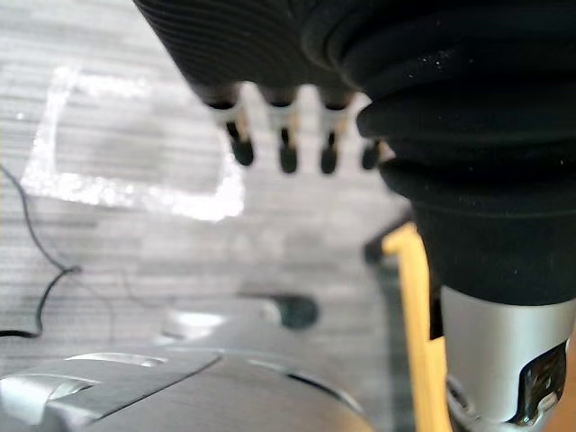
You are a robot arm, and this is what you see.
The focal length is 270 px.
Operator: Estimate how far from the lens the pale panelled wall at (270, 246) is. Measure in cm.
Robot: can't see any pale panelled wall
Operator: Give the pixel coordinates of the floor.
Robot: (135, 234)
